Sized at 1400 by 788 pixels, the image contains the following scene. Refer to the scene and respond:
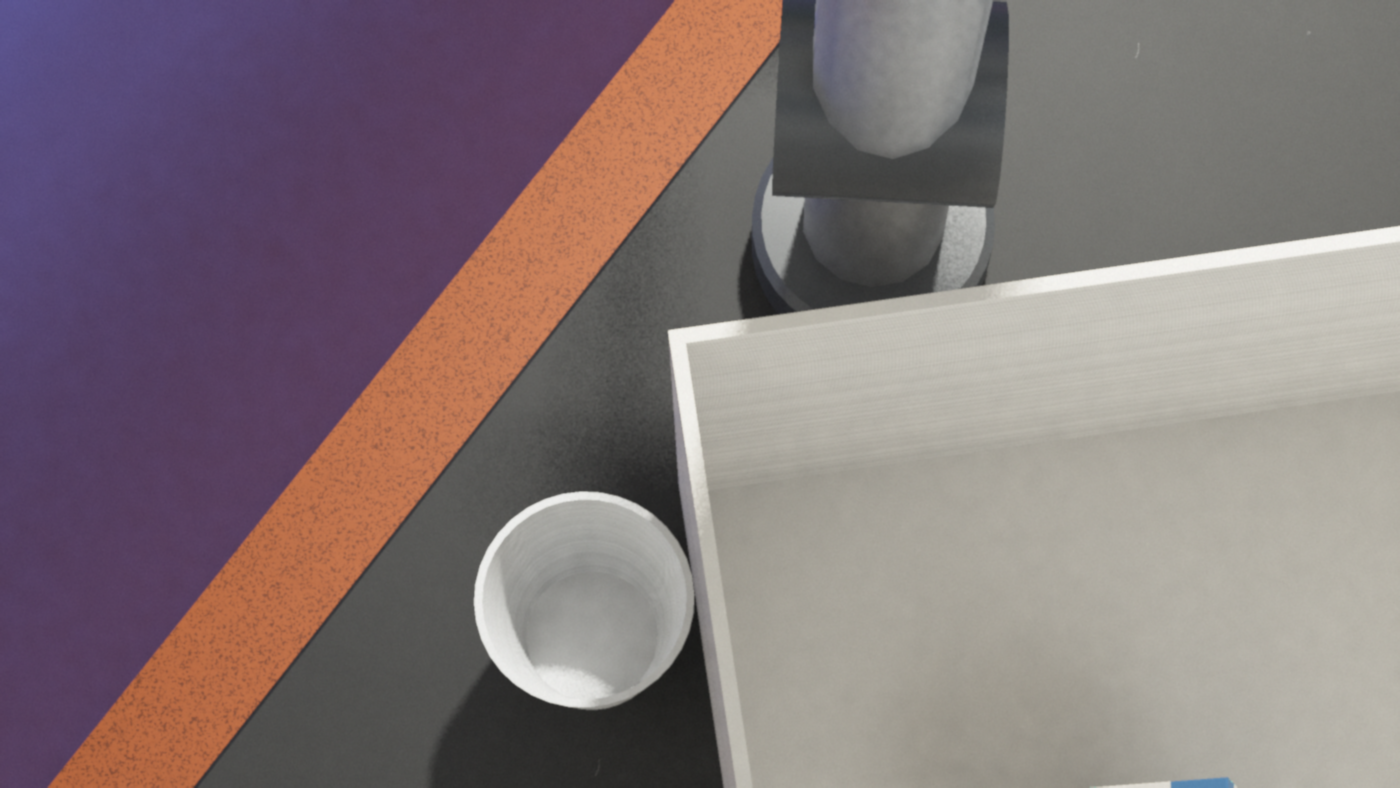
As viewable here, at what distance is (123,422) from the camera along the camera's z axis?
1.722m

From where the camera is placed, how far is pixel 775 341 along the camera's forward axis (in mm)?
1167

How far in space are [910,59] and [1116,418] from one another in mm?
309

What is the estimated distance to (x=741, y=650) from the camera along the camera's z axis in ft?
4.404

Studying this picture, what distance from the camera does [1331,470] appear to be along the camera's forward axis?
4.464ft

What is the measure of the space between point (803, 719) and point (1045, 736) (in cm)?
9.9

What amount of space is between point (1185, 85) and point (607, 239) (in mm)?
751

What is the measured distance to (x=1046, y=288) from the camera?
3.794ft

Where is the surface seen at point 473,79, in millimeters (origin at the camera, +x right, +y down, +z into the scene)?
(-131, -182, 1883)

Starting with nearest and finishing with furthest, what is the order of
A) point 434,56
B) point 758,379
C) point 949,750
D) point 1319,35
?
point 758,379
point 949,750
point 1319,35
point 434,56

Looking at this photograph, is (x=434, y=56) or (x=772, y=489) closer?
(x=772, y=489)

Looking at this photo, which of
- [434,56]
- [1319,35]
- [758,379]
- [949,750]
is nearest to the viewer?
[758,379]

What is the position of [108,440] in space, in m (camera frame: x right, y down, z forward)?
(-0.313, 0.025, 1.719)

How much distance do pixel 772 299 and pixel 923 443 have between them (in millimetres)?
93

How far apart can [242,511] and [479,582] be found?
0.764 m

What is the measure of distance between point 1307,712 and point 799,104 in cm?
34.9

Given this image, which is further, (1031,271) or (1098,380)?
(1031,271)

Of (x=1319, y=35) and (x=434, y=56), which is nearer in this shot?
(x=1319, y=35)

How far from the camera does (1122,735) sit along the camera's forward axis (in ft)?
4.366

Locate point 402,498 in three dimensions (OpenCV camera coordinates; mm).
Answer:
(-189, 66, 2066)

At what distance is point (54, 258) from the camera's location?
4.921 ft

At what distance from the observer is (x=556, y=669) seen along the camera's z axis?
1340mm

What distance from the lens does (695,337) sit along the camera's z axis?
45.39 inches
